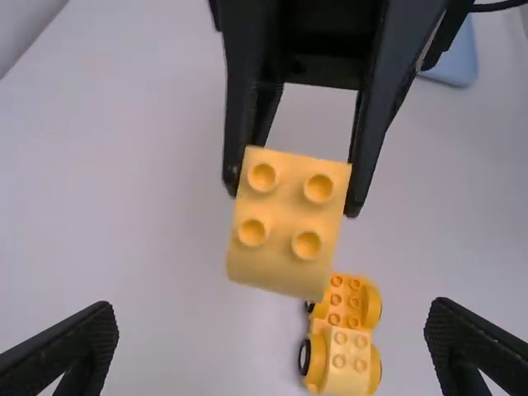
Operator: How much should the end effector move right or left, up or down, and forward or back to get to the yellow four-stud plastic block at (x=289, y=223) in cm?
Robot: Right by 0.5 centimeters, up by 2.6 centimeters, forward by 1.2 centimeters.
